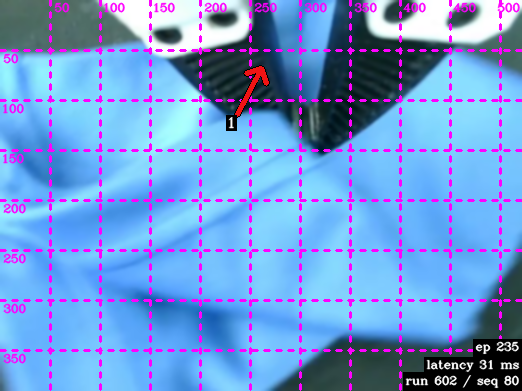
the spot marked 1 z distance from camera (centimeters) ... 9
